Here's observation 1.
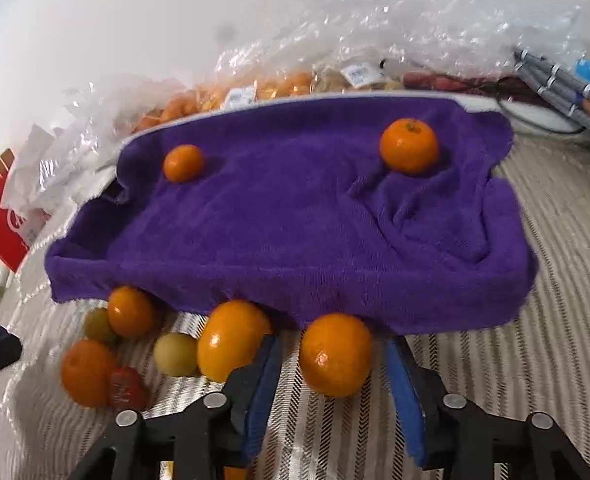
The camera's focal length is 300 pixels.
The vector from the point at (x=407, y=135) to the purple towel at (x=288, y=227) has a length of 102 millimeters.
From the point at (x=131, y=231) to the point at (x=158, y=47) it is 374 millimeters.
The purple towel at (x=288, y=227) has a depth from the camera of 197 millimeters.
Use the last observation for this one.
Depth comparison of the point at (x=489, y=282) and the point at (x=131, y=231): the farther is the point at (x=131, y=231).
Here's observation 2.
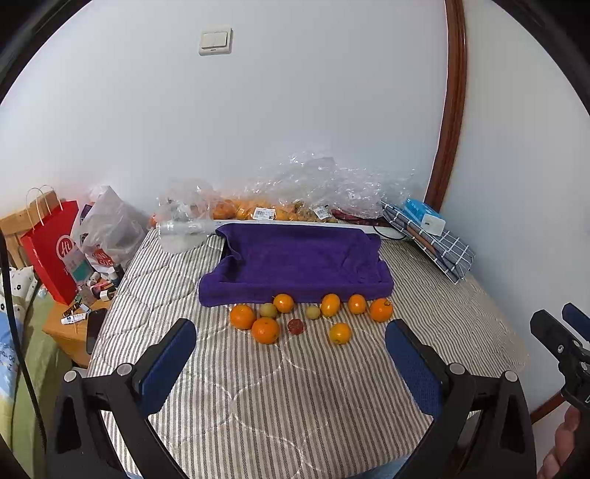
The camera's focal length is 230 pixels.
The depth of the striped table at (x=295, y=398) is 254 millimeters.
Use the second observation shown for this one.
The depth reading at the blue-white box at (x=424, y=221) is 579 millimeters.
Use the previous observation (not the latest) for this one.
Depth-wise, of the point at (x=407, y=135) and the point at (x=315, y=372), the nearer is the point at (x=315, y=372).
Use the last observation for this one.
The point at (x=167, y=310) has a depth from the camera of 346 millimeters.
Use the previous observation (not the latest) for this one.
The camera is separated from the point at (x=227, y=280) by 136 millimeters.
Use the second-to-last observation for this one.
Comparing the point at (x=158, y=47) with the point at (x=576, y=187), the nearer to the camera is the point at (x=576, y=187).
